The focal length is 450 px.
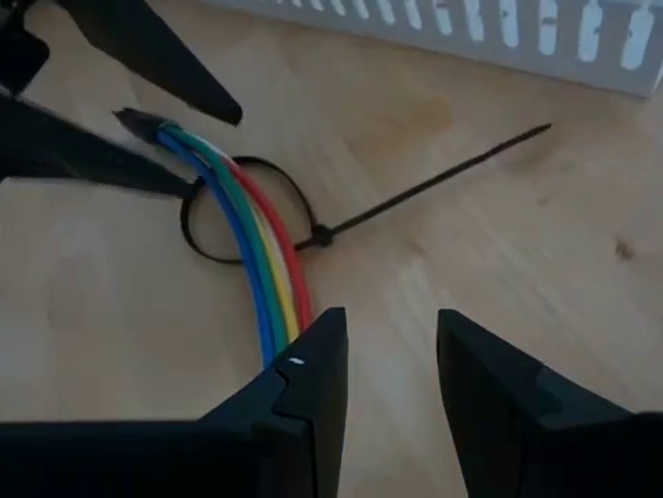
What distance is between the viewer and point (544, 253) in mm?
153

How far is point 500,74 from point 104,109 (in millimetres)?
233

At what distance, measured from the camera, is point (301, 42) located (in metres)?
0.239

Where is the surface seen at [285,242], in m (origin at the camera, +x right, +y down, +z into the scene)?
(-0.019, -0.002, 0.183)

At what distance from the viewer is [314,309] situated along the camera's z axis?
177mm

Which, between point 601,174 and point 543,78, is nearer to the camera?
point 601,174

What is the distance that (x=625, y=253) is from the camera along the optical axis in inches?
5.66

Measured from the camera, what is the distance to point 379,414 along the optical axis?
0.153 m

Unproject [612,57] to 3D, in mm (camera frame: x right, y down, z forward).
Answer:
(97, -66, 152)

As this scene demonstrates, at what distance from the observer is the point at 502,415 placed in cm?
6.6

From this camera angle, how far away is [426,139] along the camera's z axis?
0.188 metres

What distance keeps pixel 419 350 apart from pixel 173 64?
13.2 cm

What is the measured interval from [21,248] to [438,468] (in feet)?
0.833

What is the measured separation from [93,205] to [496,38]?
0.721 feet

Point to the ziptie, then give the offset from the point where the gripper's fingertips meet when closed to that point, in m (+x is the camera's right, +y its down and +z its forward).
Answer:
(312, 237), offset (-0.021, -0.024, 0.078)

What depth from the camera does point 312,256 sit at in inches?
7.35

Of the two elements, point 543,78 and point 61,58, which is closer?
point 543,78

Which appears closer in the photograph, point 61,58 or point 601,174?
point 601,174

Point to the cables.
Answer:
(257,237)
